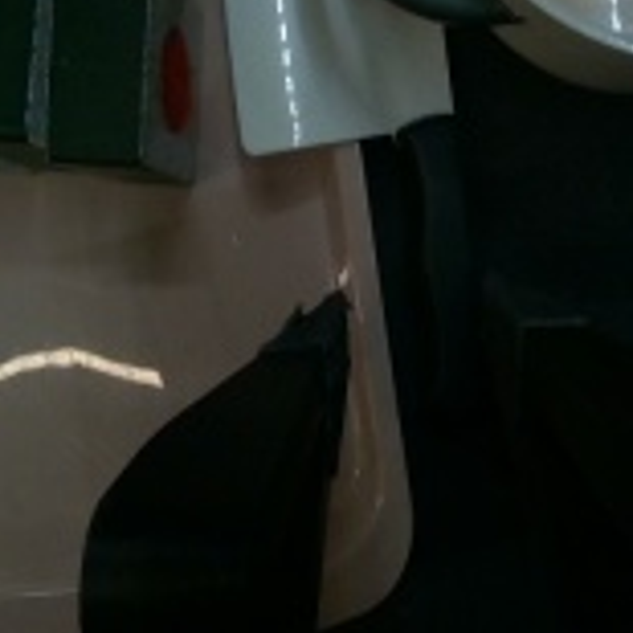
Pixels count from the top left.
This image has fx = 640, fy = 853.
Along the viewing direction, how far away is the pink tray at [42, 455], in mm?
Roughly 191 mm.

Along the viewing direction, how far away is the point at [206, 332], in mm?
Roughly 181 mm.

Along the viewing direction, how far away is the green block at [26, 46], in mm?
Roughly 140 mm.

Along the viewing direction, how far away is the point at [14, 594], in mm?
Roughly 192 mm.

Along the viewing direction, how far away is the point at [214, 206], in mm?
Roughly 180 mm.

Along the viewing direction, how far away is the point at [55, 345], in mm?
Roughly 190 mm.

